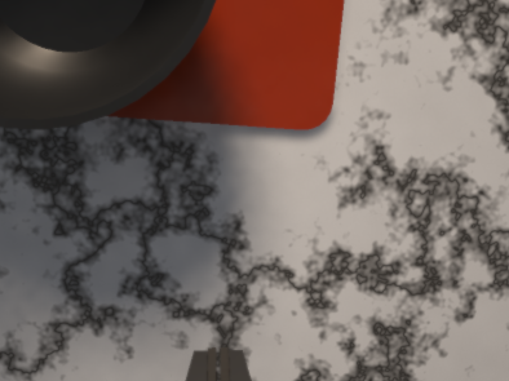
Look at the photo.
Input: What's the fingertip-to-target distance if the target is point x=231, y=200? I need it in millimetres. Don't use digits.
Output: Sixty-nine millimetres.
Input: Measured only along the gripper's pointing direction, how far away from the fingertips is point x=308, y=305? I need it in millimetres. Don't use digits.
Output: Sixty-three millimetres.
Input: Point x=308, y=305, relative to the gripper: left side or right side?
Output: Right.
